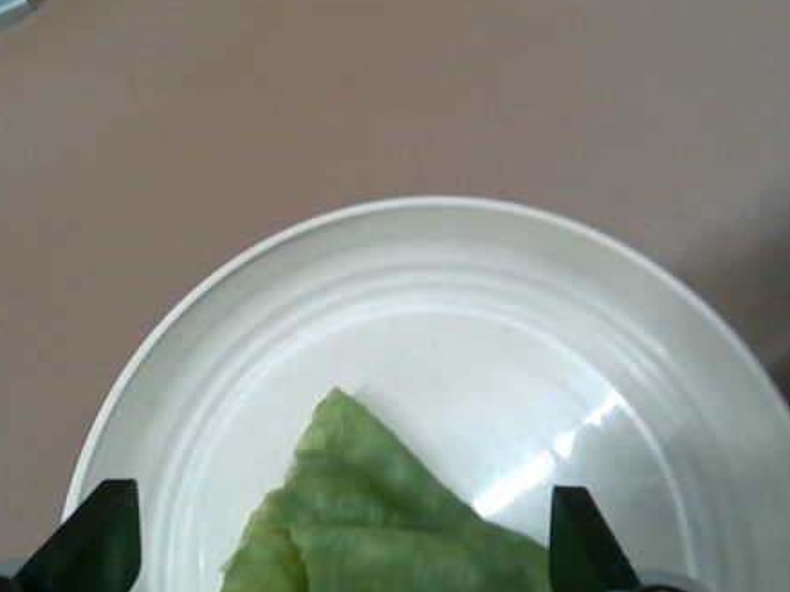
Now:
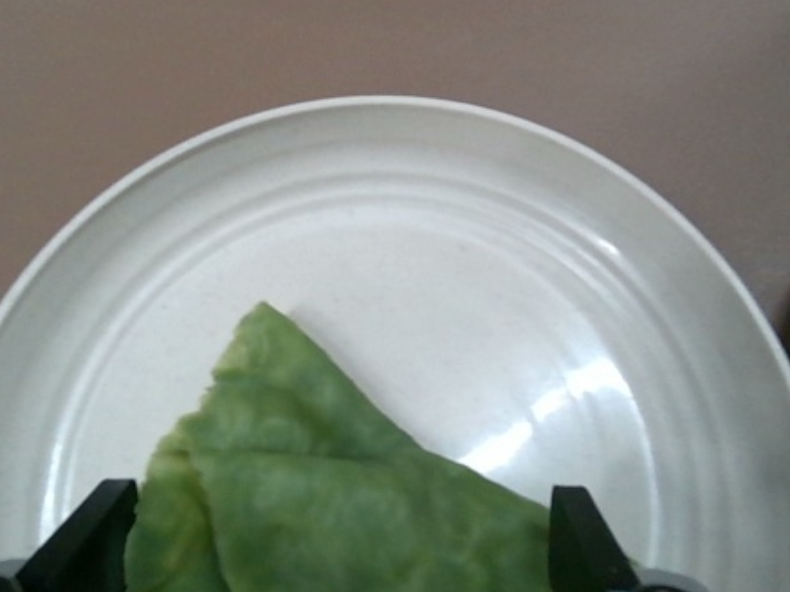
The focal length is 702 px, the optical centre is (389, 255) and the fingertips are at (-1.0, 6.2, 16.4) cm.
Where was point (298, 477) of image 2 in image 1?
[382, 548]
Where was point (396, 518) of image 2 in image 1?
[469, 583]
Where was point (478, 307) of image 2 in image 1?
[520, 382]
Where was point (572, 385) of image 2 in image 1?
[605, 448]
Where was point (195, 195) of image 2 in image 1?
[268, 290]
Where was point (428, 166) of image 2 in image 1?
[472, 257]
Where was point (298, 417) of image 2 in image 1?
[371, 492]
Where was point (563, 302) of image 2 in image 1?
[595, 374]
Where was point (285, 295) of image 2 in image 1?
[351, 377]
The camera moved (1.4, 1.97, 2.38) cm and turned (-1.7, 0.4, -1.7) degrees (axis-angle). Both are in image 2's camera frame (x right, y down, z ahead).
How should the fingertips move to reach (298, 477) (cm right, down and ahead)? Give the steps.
In image 1: (382, 548)
Lens distortion: small
Without the rotation = (382, 548) rotated by (1.7, -0.4, 1.7) degrees = (369, 523)
Shift in x = 369 − 298 = 71 px
Pixels from centre = 369 − 389 = -20 px
Depth = (focal length × move right − pixels from centre × move ahead) ÷ shift = (702 × 1.4 − (-20) × 2.38) ÷ 71 = (982.8 − (-47.6)) ÷ 71 = 1030.4 ÷ 71 = 14.5 cm
Right of the camera = (x − centre x) × depth ÷ focal length = (298 − 389) × 14.5 ÷ 702 = -1.9 cm
Down from the camera = (y − centre y) × depth ÷ focal length = (477 − 255) × 14.5 ÷ 702 = 4.6 cm
From the fingertips = (right, down, depth) − fingertips = (-1.9, 4.6, 14.5) − (-1.0, 6.2, 16.4) = (-0.9, -1.6, -1.9) cm
Between the fingers? maybe
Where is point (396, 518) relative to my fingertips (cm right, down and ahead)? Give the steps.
In image 1: (469, 583)
Lens distortion: small
Without the rotation = (469, 583) rotated by (1.7, -0.4, 1.7) degrees = (454, 560)
Shift in x = 454 − 396 = 58 px
Pixels from centre = 454 − 389 = 65 px
Depth = (focal length × move right − pixels from centre × move ahead) ÷ shift = (702 × 1.4 − 65 × 2.38) ÷ 58 = (982.8 − 154.7) ÷ 58 = 828.1 ÷ 58 = 14.3 cm
Right of the camera = (x − centre x) × depth ÷ focal length = (396 − 389) × 14.3 ÷ 702 = 0.1 cm
Down from the camera = (y − centre y) × depth ÷ focal length = (518 − 255) × 14.3 ÷ 702 = 5.4 cm
From the fingertips = (right, down, depth) − fingertips = (0.1, 5.4, 14.3) − (-1.0, 6.2, 16.4) = (1.1, -0.8, -2.1) cm
Between the fingers? yes
